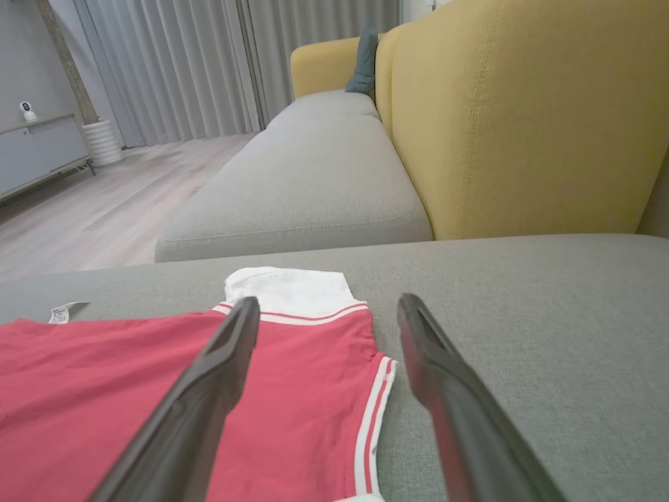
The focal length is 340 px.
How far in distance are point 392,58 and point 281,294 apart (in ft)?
4.758

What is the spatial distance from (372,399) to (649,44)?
0.551m

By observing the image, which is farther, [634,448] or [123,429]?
[123,429]

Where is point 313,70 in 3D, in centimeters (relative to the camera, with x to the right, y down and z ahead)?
(-15.6, -133.9, 264.4)

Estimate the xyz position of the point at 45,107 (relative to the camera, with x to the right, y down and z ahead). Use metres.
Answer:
(-2.419, -1.211, 2.813)

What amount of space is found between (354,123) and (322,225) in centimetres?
87.3

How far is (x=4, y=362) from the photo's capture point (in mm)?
316

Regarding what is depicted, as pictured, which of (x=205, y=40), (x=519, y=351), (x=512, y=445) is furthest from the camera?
(x=205, y=40)

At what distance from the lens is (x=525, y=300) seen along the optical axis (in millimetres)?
327

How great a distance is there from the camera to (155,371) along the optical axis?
0.928ft

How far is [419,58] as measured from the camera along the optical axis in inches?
32.30

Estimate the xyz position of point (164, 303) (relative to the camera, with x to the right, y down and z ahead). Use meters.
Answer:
(-0.198, 0.061, 0.389)

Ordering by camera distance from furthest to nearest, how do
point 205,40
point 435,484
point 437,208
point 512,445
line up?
point 205,40
point 437,208
point 435,484
point 512,445

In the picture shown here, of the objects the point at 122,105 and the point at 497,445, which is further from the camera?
the point at 122,105

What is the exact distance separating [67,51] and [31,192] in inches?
50.13

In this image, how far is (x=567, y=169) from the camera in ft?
1.673

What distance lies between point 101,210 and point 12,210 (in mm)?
873

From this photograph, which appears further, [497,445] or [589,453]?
[589,453]

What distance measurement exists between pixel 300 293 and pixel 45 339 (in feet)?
0.907

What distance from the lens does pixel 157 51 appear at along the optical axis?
3.431m

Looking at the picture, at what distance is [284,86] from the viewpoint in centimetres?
354.3

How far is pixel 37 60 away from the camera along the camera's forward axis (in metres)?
2.756

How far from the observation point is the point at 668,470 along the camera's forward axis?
0.609 ft
